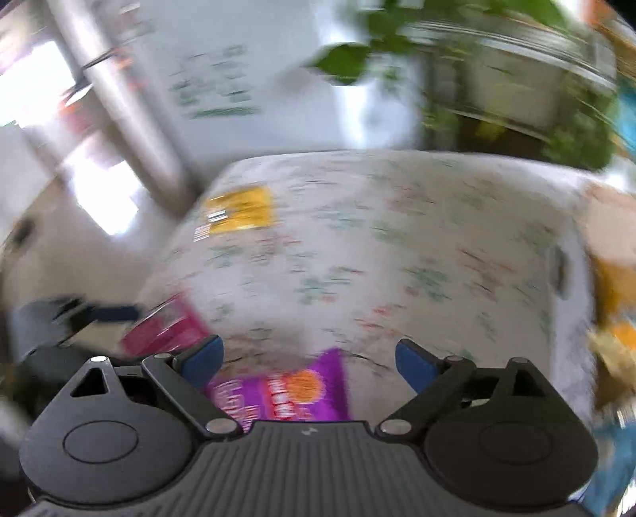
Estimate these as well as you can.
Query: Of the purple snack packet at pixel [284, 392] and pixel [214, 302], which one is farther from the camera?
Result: pixel [214, 302]
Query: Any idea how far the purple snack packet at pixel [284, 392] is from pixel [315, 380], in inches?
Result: 0.8
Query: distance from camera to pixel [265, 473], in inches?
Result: 1.7
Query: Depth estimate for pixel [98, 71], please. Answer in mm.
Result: 424
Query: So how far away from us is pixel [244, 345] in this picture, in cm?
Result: 22.4
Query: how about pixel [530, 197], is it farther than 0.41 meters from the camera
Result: nope
